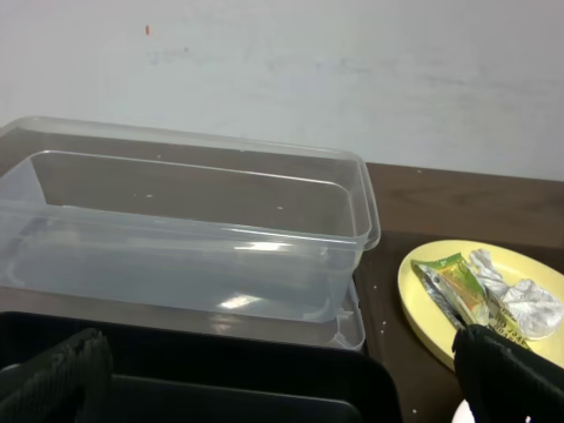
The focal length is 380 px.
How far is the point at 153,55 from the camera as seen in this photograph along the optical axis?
540 mm

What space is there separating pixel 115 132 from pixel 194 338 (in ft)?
0.732

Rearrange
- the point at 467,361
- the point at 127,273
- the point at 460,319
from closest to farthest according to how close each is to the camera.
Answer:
the point at 467,361, the point at 127,273, the point at 460,319

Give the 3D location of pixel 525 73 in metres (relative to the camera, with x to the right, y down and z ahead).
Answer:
(0.350, -0.198, 0.545)

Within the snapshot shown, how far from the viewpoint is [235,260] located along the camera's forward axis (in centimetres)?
27.8

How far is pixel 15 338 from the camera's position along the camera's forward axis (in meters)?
0.255

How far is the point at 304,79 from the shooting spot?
55.4 cm

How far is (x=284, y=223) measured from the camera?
0.402 m

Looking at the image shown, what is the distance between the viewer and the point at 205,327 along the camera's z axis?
30.1 cm

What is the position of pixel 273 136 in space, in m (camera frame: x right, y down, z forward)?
(-0.014, -0.117, 0.602)

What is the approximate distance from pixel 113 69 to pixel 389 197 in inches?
17.15

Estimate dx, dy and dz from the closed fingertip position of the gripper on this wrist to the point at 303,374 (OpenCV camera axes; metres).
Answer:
(0.016, 0.075, 0.159)

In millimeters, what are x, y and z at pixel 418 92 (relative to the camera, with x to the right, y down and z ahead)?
(201, -176, 561)

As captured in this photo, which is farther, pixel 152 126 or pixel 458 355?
pixel 152 126

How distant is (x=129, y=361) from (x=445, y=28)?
0.544 metres

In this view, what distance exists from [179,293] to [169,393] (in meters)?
0.082

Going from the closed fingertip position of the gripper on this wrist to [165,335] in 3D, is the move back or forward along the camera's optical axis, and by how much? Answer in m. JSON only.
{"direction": "forward", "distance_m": 0.154}

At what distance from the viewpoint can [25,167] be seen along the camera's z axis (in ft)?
1.196

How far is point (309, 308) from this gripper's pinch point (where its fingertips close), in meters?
0.226

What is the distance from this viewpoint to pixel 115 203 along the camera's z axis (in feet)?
1.341

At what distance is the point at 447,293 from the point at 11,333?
0.343 metres

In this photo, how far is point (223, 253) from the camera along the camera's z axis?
0.273m

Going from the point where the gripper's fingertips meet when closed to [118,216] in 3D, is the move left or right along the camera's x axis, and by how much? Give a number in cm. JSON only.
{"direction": "left", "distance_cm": 10.9}

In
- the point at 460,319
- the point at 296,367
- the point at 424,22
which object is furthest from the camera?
the point at 424,22

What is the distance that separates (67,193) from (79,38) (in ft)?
0.858

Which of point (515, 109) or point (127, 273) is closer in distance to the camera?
point (127, 273)

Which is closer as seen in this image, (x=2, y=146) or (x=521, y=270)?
(x=2, y=146)
